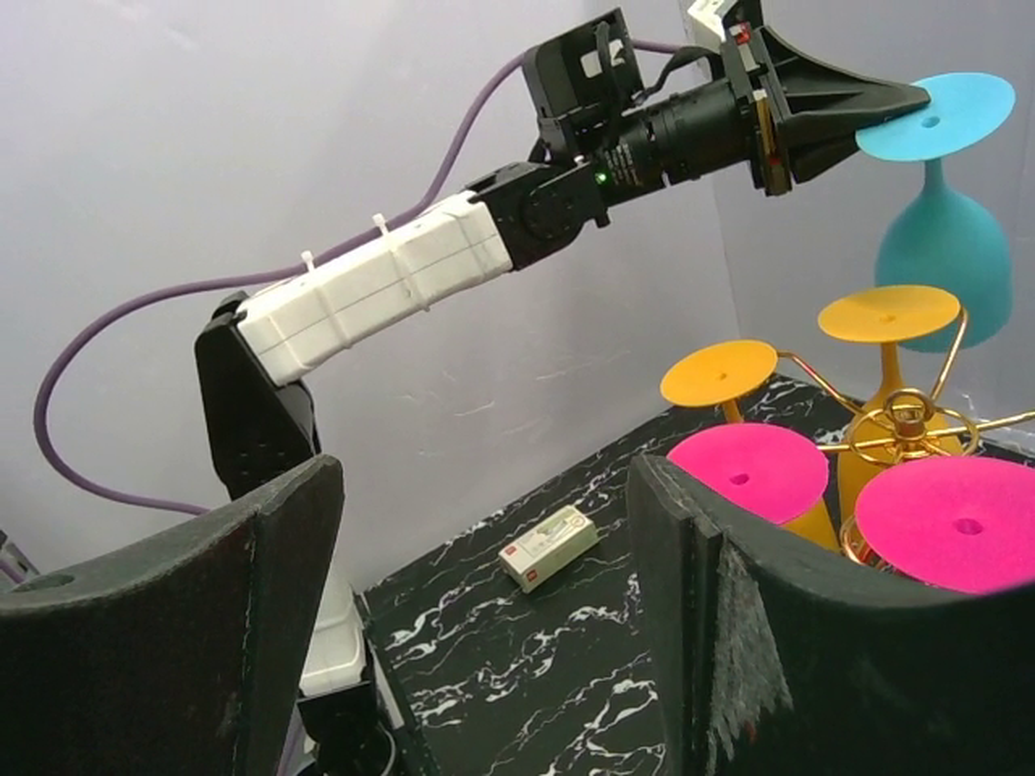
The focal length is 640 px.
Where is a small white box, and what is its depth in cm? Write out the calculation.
Pixel: (566, 534)
Edges: (510, 574), (589, 520)
Size in the image = sqrt((589 - 510)**2 + (574 - 520)**2) = 96 px
Actual size ~ 11.5 cm
Distance = focal length * actual size / size in the image = 640 * 11.5 / 96 = 76.7 cm
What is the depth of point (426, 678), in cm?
68.9
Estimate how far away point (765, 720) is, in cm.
7.4
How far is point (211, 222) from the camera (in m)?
0.690
